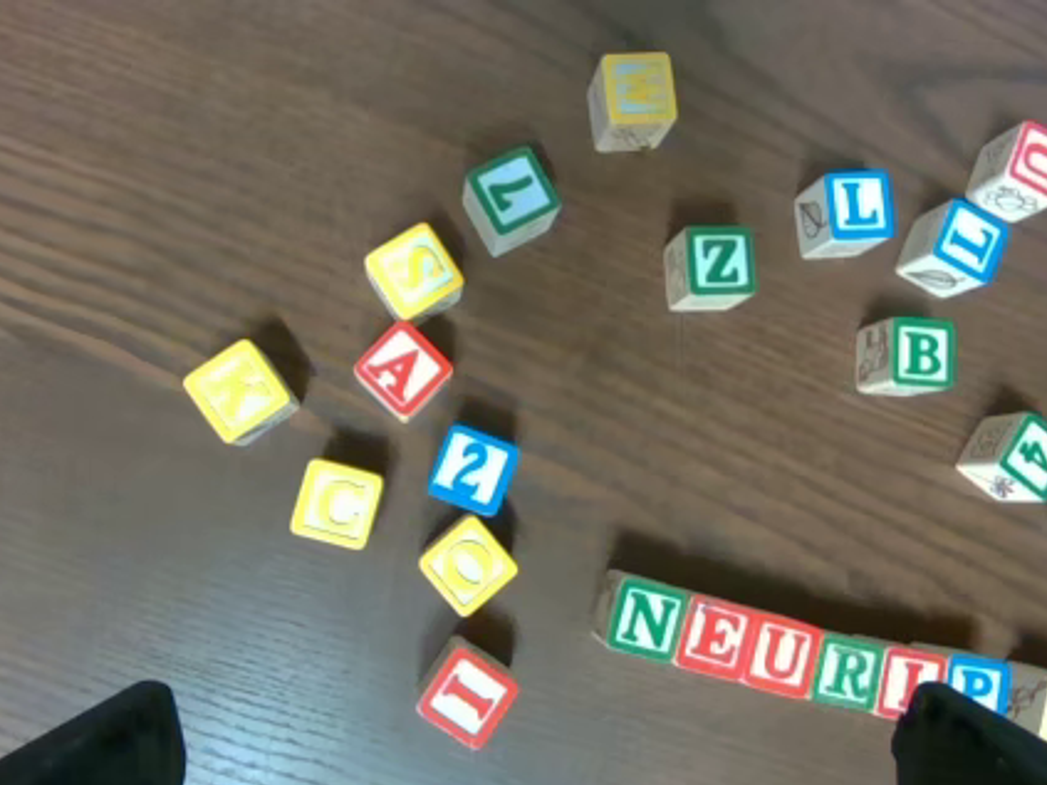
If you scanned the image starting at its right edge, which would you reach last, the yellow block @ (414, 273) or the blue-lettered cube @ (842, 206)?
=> The yellow block
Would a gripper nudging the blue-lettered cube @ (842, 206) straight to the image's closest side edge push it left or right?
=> Right
